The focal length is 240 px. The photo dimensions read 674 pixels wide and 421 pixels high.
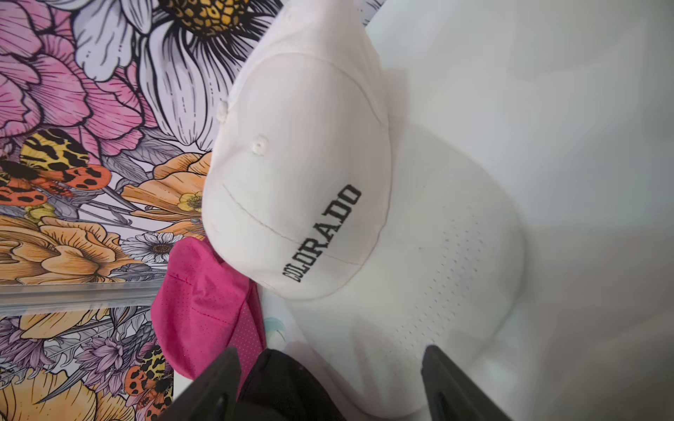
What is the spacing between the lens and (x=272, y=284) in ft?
0.549

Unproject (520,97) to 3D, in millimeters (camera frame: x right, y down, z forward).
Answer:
(100, -60, 124)

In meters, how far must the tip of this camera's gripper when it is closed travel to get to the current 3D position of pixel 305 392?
0.091

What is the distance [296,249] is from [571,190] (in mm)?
136

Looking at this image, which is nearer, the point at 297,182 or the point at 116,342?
the point at 297,182

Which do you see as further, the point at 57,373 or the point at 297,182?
the point at 57,373

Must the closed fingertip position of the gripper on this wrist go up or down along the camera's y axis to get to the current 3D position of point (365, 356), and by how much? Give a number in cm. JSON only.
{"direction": "down", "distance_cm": 3.5}

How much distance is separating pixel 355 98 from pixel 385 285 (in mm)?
109

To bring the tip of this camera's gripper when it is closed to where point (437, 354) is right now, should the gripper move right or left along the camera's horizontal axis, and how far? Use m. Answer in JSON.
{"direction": "right", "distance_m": 0.037}

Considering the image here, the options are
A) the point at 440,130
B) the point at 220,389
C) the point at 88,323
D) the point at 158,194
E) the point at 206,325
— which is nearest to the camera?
the point at 220,389

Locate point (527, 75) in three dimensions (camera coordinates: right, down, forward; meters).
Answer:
(0.103, -0.071, 0.123)

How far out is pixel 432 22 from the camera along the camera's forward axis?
0.167m

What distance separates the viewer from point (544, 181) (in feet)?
0.368

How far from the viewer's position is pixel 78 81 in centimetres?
19.7

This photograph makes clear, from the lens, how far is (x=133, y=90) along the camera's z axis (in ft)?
0.700

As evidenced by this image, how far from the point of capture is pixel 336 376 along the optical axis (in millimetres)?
176

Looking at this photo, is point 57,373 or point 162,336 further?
point 57,373

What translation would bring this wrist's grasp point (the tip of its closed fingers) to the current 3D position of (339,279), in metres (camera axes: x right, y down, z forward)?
(0.006, -0.011, 0.072)

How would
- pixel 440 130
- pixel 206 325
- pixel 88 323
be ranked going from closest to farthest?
pixel 440 130 < pixel 206 325 < pixel 88 323

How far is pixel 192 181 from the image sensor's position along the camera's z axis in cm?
32.6

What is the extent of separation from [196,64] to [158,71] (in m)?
0.033

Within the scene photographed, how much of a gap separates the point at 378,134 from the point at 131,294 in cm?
64.0

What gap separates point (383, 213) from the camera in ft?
0.531

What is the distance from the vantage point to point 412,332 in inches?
5.49

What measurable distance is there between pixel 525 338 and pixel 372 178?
0.350ft

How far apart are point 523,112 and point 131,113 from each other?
0.317 metres

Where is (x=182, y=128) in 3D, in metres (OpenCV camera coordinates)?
(-0.163, -0.094, 0.258)
